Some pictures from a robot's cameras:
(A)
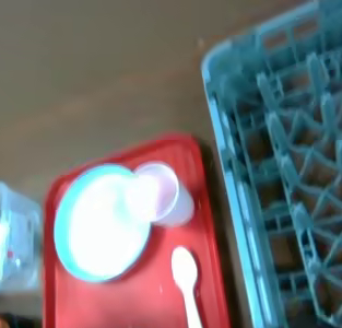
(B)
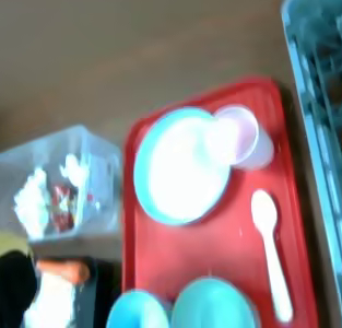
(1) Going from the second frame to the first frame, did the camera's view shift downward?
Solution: no
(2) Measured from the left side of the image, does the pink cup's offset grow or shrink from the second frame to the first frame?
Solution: shrink
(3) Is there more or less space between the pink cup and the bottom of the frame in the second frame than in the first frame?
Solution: more
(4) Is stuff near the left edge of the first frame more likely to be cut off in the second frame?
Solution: no
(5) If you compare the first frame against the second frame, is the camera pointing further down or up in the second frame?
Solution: down
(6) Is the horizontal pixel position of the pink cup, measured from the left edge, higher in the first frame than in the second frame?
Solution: no
